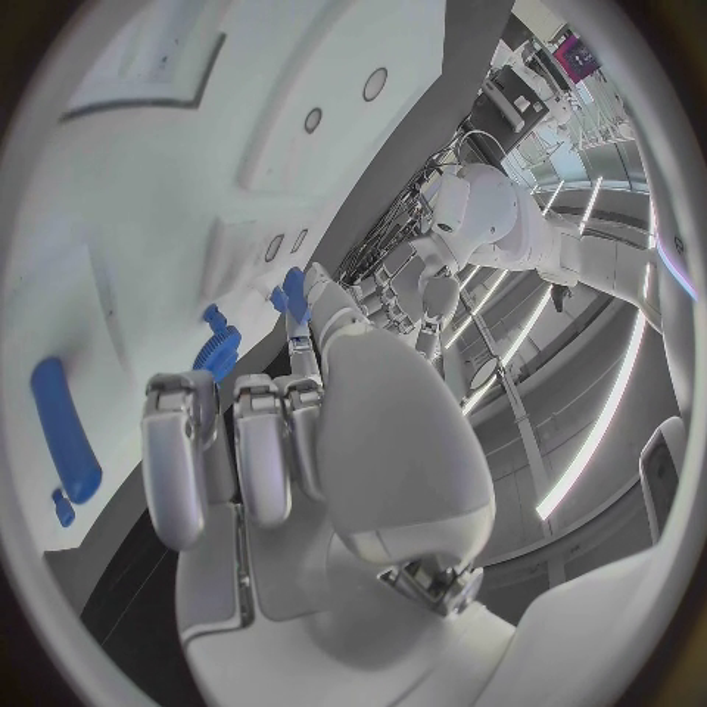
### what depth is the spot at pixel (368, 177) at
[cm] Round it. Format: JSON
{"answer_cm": 23}

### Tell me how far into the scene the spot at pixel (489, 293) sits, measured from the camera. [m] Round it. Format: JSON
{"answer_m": 3.79}

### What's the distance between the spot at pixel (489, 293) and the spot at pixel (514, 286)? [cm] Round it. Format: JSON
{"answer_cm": 65}

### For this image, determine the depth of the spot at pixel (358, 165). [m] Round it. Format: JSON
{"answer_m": 0.16}

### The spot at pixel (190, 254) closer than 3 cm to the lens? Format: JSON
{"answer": false}

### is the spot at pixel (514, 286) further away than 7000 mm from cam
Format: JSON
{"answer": false}

